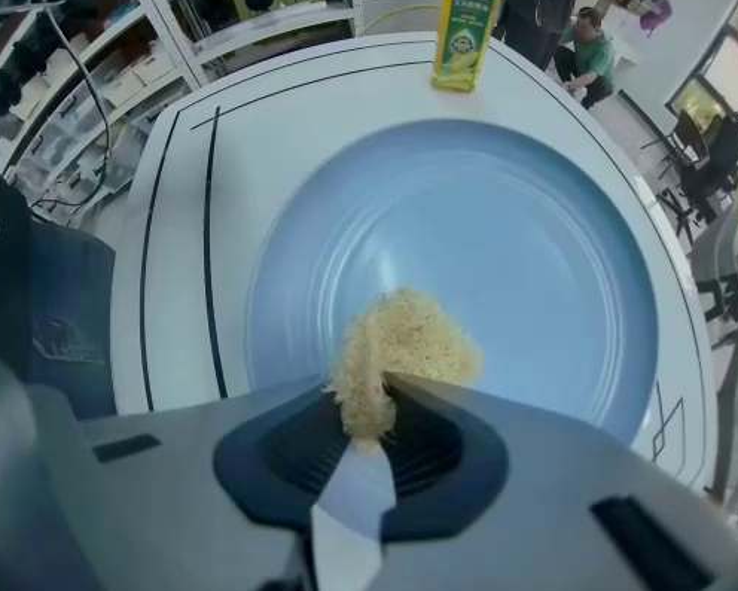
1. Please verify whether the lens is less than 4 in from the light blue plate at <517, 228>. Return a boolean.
false
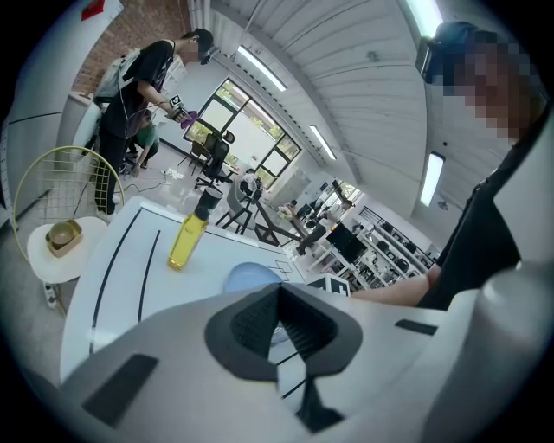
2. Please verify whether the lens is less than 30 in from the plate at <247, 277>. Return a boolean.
true
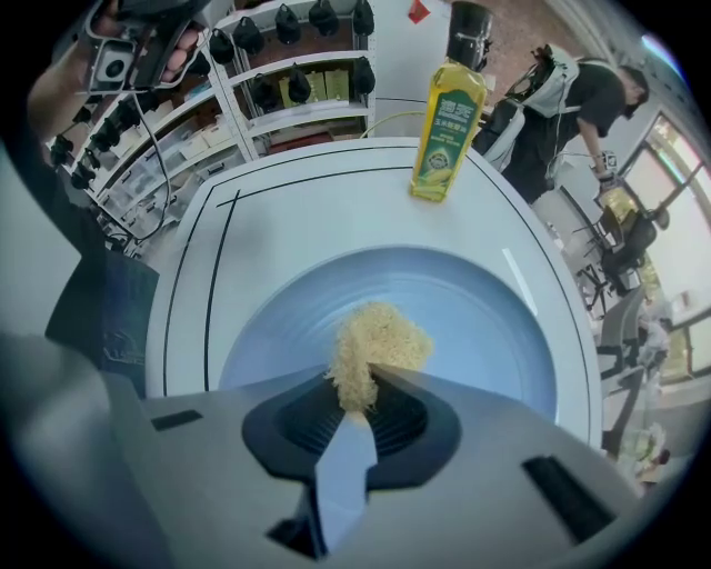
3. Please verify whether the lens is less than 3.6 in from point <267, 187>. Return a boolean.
false
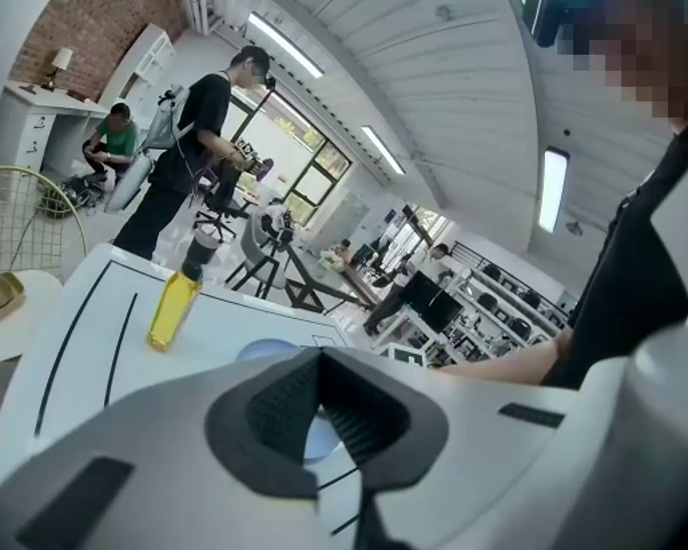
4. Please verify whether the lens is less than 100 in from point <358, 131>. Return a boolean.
false
